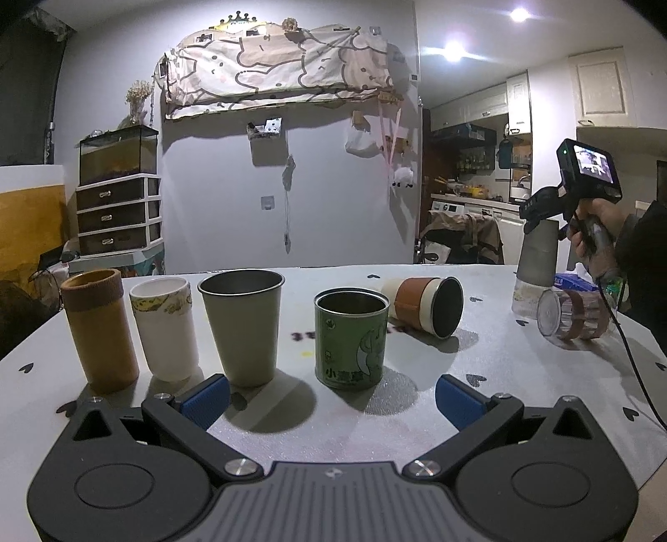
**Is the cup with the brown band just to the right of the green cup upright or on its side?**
It is lying on its side.

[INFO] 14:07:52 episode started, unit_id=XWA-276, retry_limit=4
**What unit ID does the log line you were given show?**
The log line shows the unit ID XWA-276.

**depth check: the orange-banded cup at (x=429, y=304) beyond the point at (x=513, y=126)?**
no

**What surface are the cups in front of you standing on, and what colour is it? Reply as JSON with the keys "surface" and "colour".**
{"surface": "table", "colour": "white"}

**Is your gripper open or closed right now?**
My gripper is open.

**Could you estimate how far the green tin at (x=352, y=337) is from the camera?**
0.27 meters

